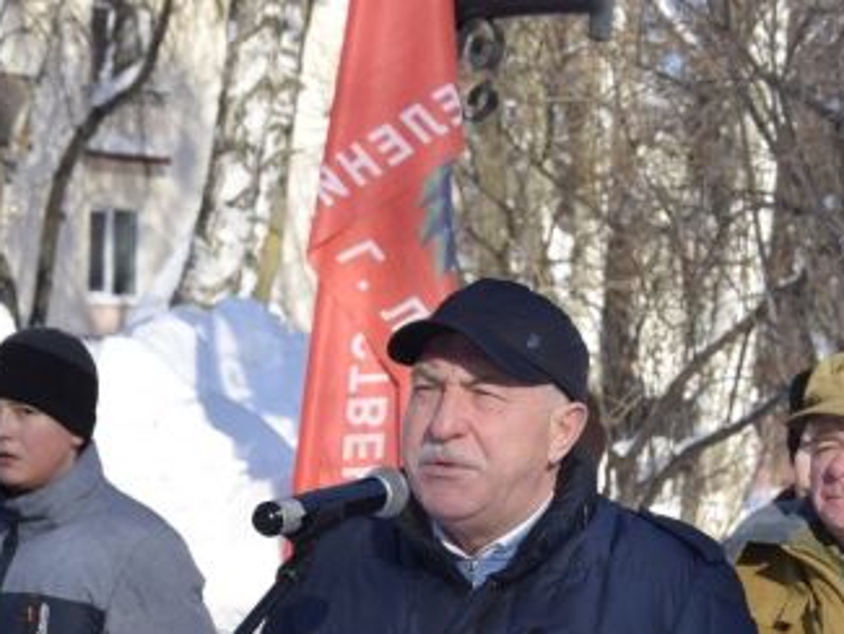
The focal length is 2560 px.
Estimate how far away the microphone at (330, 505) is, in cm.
371.7
